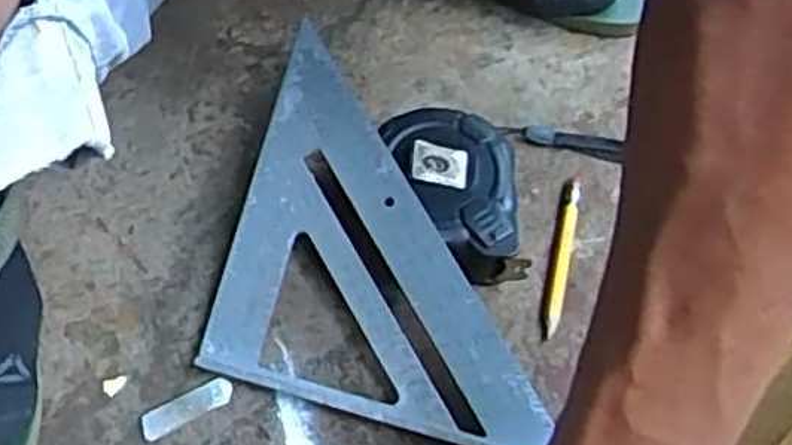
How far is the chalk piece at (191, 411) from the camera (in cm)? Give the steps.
Opposite edges: (141, 431), (232, 384)
Real size across the view ≈ 4.8 cm
Size in pixels = √((232 - 141)² + (431 - 384)²) = 102 px
Focal length ≈ 890 px
Distance from the camera = focal length × real size / size in pixels = 890 × 4.8 / 102 = 41.9 cm
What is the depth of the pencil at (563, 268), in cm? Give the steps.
Opposite edges: (575, 178), (546, 340)
Real size across the view ≈ 8.3 cm
Size in pixels = √((575 - 546)² + (340 - 178)²) = 165 px
Distance from the camera = focal length × real size / size in pixels = 890 × 8.3 / 165 = 44.8 cm
